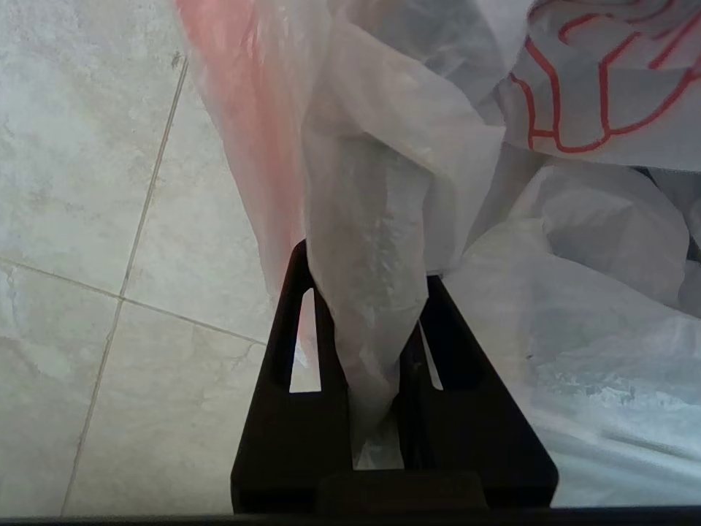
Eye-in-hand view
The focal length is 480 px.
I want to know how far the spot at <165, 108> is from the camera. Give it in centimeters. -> 31.9 cm
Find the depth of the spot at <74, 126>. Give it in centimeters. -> 31.7 cm
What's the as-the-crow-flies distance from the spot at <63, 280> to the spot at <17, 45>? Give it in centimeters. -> 17.3 cm
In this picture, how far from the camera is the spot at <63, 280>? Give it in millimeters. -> 366 mm
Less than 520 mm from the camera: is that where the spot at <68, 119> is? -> yes
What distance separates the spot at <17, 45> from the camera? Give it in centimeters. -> 29.2 cm
